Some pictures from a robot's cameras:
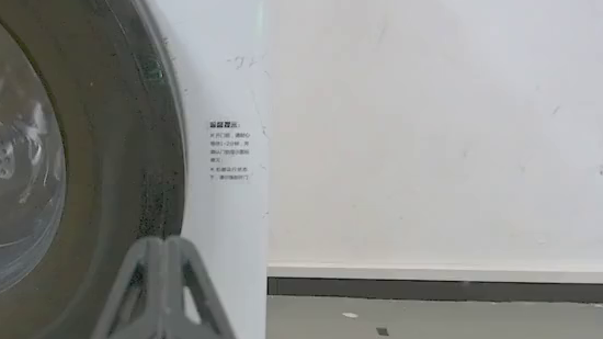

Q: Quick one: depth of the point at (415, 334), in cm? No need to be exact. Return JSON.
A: {"answer_cm": 98}
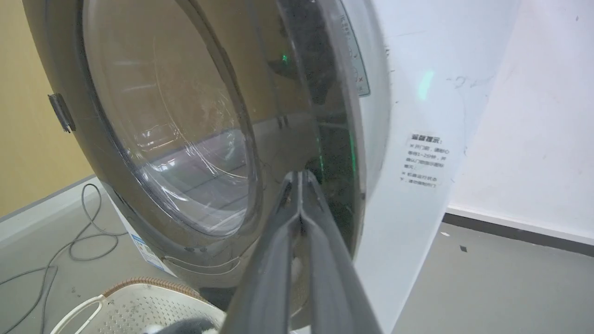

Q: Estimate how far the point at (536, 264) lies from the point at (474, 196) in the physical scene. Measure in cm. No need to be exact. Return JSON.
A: {"answer_cm": 24}
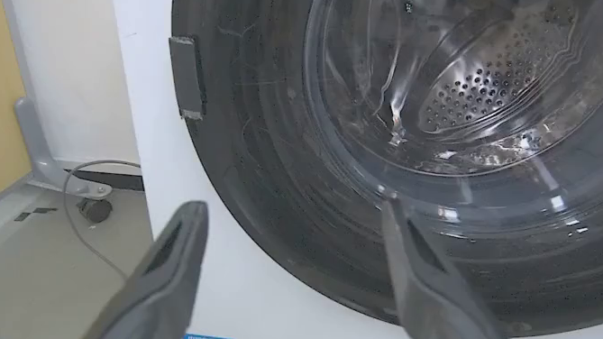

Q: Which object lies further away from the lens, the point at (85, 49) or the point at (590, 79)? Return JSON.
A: {"answer": "point at (85, 49)"}
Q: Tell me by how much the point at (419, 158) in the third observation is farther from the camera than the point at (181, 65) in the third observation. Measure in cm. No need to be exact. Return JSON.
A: {"answer_cm": 9}
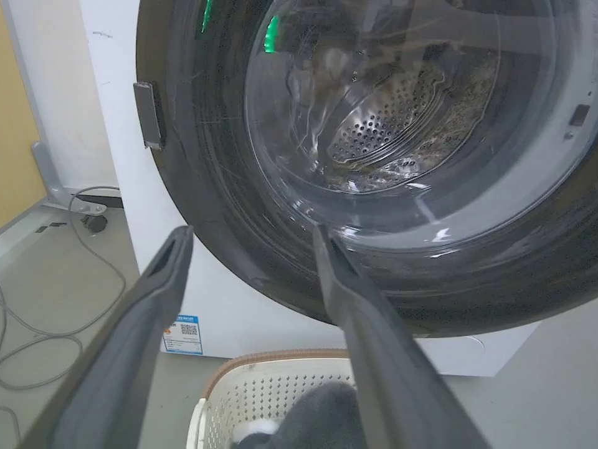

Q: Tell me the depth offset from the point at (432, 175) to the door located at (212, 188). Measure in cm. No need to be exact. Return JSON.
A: {"answer_cm": -7}
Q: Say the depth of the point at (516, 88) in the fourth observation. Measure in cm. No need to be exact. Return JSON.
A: {"answer_cm": 33}
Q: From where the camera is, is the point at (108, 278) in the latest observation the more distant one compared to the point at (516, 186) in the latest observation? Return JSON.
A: {"answer": true}
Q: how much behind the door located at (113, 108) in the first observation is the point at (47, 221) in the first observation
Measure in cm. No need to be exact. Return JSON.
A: {"answer_cm": 9}
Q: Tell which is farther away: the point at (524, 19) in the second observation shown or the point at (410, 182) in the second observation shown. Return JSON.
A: {"answer": "point at (524, 19) in the second observation shown"}
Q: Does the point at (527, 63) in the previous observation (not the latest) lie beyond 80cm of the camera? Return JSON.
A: {"answer": false}
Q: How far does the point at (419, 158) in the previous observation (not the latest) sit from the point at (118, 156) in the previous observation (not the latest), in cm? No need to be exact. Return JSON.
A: {"answer_cm": 85}
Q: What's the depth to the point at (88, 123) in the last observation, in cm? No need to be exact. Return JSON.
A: {"answer_cm": 82}
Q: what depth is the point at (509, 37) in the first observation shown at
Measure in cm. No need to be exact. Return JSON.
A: {"answer_cm": 92}
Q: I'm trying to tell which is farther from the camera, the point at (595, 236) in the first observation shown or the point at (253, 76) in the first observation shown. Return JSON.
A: {"answer": "point at (595, 236) in the first observation shown"}
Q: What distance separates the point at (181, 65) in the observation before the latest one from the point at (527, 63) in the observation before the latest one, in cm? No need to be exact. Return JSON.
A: {"answer_cm": 29}
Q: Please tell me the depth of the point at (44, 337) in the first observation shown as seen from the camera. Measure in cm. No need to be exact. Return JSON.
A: {"answer_cm": 41}
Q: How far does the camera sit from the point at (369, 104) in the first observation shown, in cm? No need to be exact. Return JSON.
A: {"answer_cm": 93}
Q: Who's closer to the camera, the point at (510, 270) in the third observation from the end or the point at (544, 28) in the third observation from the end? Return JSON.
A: {"answer": "point at (544, 28) in the third observation from the end"}
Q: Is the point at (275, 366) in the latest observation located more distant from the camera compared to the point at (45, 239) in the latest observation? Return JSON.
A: {"answer": false}
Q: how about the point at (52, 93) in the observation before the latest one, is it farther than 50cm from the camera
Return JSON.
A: {"answer": true}
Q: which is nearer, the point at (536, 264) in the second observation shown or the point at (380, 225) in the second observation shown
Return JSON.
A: {"answer": "point at (380, 225) in the second observation shown"}
